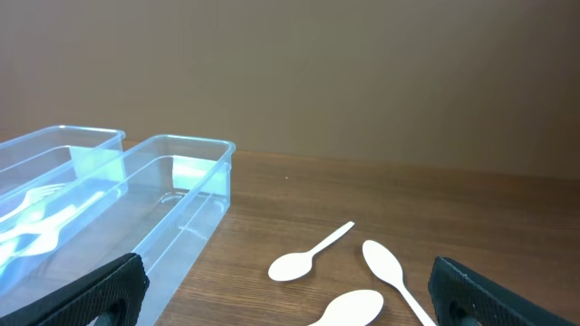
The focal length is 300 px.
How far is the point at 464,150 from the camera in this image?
59.6 centimetres

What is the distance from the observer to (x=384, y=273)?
1.098 ft

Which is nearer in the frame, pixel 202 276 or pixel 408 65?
pixel 202 276

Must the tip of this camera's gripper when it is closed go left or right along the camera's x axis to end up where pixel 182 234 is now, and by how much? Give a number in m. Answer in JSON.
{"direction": "left", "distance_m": 0.106}

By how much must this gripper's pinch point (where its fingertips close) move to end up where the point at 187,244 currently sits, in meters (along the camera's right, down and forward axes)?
(-0.107, 0.054, 0.219)

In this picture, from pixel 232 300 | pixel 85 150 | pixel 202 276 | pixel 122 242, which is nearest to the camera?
pixel 232 300

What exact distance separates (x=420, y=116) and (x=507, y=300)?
566 mm

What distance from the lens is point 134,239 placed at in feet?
1.239

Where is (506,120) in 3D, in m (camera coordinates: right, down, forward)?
(0.421, -0.079, 0.560)

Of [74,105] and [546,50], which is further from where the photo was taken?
[74,105]

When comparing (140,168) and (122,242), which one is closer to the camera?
(122,242)

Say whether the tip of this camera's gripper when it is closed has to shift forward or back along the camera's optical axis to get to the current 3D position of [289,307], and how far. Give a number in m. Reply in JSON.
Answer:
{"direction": "forward", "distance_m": 0.201}

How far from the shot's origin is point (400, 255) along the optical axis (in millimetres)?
372

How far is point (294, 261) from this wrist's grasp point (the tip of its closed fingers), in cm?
26.4

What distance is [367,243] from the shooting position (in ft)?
1.226

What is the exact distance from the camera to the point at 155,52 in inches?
22.83

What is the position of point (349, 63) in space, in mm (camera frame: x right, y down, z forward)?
(116, -183, 547)

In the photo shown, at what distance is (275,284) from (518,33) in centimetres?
56.5

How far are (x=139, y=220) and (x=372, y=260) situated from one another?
1.045 ft

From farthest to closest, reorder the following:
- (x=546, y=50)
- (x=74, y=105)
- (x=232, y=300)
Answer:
(x=74, y=105) → (x=546, y=50) → (x=232, y=300)

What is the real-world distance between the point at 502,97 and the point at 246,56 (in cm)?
48.5

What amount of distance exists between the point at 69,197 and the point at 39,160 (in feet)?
0.586

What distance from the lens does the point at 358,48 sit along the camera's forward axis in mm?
533

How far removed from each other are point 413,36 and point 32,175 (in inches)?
25.46

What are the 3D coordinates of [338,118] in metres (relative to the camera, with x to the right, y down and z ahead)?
(0.104, -0.089, 0.596)

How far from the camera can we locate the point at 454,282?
0.081 m

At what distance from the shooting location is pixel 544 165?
1.934ft
